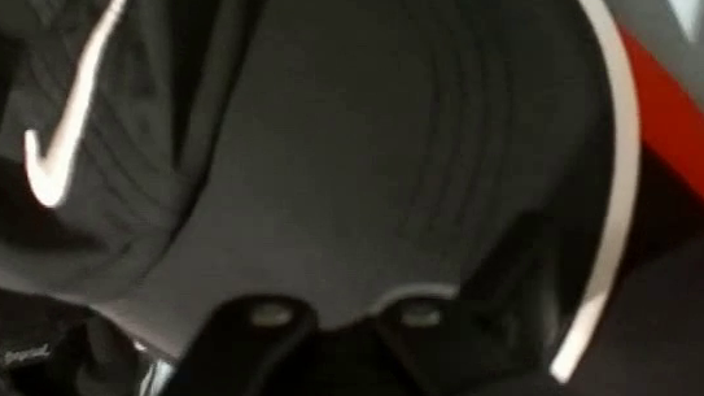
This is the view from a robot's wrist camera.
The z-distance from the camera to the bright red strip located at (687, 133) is 17.2 cm.
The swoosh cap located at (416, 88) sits 16.5 cm from the camera.
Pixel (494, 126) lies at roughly 16.3 cm from the camera.
